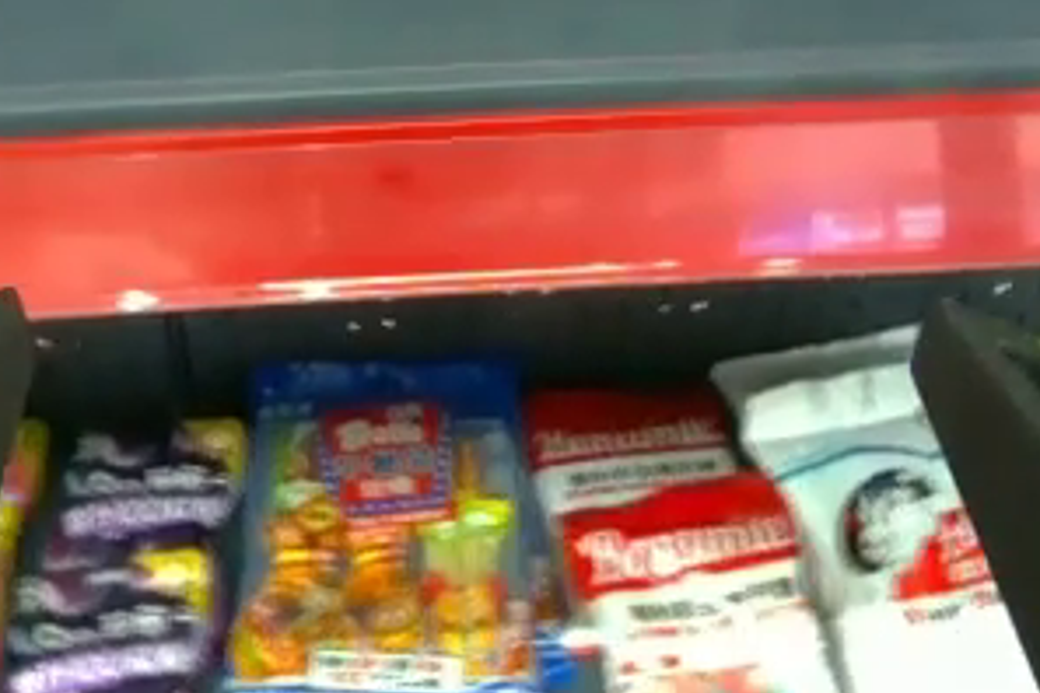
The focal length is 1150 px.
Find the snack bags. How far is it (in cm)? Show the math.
Location: (379, 544)
Edge pixels: (248, 540), (545, 556)
Span in the image = sqrt((545 - 248)**2 + (556 - 540)**2) = 297 px
True span ~ 16.2 cm
Depth = focal length * true span / span in the image = 1150 * 16.2 / 297 = 62.7 cm
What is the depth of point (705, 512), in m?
0.608
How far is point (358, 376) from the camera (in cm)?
68.5
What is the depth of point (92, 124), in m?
0.249
